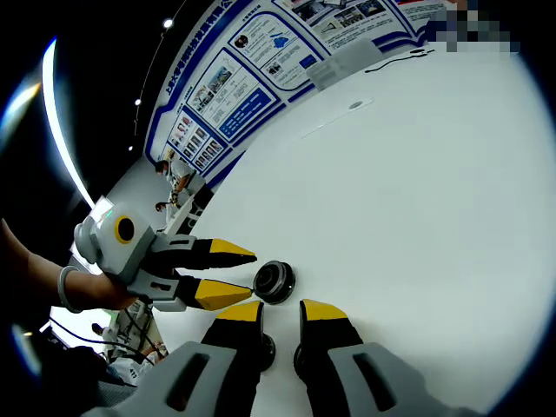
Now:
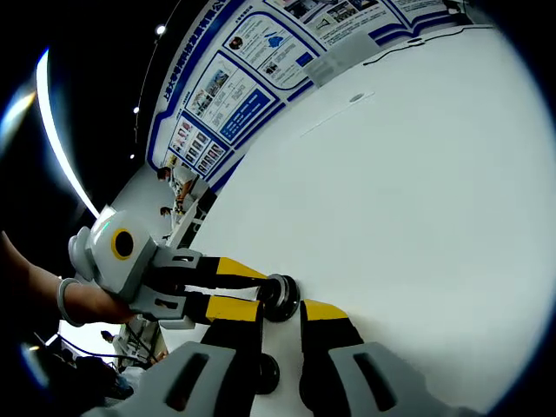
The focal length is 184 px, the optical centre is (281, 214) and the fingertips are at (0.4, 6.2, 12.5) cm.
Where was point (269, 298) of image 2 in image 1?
[267, 283]
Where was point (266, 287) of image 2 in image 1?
[264, 276]
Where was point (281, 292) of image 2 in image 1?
[278, 277]
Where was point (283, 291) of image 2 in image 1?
[280, 276]
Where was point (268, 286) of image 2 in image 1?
[268, 271]
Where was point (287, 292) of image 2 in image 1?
[284, 276]
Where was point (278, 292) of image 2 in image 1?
[276, 277]
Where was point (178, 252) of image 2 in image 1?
[175, 237]
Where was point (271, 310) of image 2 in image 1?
[270, 293]
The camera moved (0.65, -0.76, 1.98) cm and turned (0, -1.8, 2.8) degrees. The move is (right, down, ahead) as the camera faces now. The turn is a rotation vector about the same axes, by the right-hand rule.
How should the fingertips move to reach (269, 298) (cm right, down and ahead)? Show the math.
In image 1: (267, 283)
Lens distortion: too large to triangulate
Depth ≈ 14.2 cm
Right of the camera ≈ -1.0 cm
Down from the camera ≈ 7.0 cm
Offset = (right, down, depth) - fingertips = (-1.0, 7.0, 14.2) - (0.4, 6.2, 12.5) = (-1.4, 0.8, 1.7) cm
Between the fingers? no
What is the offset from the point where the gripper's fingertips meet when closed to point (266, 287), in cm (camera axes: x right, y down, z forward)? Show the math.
In image 1: (264, 276)
Lens distortion: too large to triangulate
Depth ≈ 15.2 cm
Right of the camera ≈ -1.3 cm
Down from the camera ≈ 6.4 cm
Offset = (right, down, depth) - fingertips = (-1.3, 6.4, 15.2) - (0.4, 6.2, 12.5) = (-1.7, 0.2, 2.7) cm
Between the fingers? no
